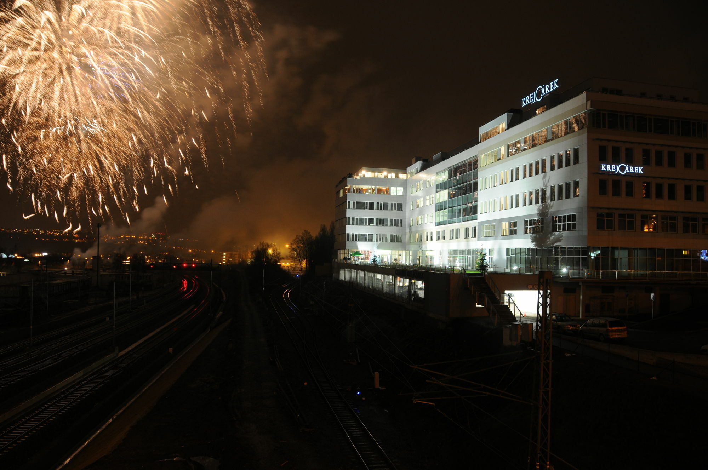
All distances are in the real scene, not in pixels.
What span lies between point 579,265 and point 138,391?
2891cm

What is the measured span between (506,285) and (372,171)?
44.4 m

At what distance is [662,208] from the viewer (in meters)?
33.8

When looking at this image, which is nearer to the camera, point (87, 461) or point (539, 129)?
point (87, 461)

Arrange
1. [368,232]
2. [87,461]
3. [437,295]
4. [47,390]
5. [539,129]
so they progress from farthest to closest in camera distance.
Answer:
[368,232]
[539,129]
[437,295]
[47,390]
[87,461]

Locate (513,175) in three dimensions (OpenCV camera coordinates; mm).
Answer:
(13968, -5224, 41219)

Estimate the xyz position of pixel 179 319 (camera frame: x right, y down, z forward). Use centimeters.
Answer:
(-1683, 812, 4544)

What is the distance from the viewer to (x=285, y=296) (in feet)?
219

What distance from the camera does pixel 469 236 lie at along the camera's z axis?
4972 centimetres

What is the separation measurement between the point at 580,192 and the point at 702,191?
9.53 meters

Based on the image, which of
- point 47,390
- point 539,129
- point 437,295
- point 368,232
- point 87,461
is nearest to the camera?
point 87,461

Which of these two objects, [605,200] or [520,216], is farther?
[520,216]

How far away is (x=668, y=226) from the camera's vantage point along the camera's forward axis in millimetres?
34156

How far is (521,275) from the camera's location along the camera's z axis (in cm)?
3203

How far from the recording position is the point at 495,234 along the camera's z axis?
43.8 m

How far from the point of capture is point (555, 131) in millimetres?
36188

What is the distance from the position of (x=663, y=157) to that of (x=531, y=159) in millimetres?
8997

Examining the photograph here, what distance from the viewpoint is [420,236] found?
213ft

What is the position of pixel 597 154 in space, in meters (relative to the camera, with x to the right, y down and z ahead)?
(16.98, -5.63, 32.88)

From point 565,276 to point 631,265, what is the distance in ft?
16.6

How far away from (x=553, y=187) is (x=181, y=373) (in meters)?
29.0

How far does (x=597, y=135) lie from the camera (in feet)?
108

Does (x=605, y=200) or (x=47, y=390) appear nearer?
(x=47, y=390)
